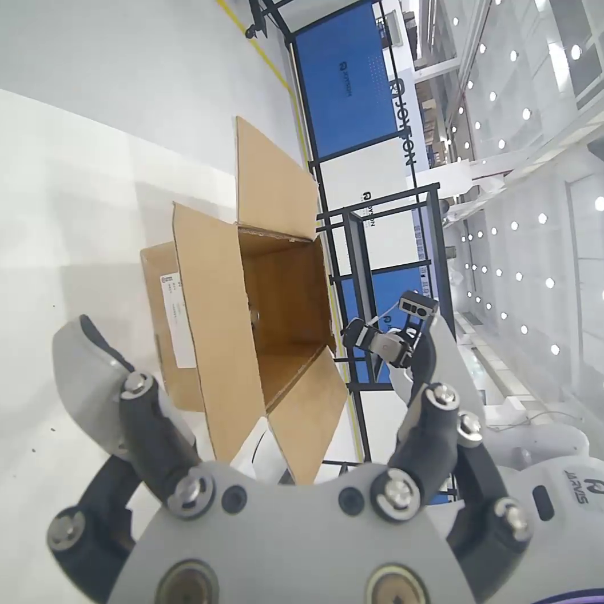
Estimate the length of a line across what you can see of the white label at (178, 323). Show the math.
True span ≈ 12.8 cm
Edges: (169, 274), (187, 368)
Span in pixels = √((187 − 169)² + (368 − 274)²) = 96 px
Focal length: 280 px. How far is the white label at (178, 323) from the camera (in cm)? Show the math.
Distance from the camera = focal length × true span ÷ span in pixels = 280 × 12.8 ÷ 96 = 37.3 cm
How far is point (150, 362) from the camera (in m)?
0.371
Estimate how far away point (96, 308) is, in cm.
31.2
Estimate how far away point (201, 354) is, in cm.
22.0
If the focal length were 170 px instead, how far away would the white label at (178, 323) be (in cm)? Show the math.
Distance from the camera = focal length × true span ÷ span in pixels = 170 × 12.8 ÷ 96 = 22.7 cm
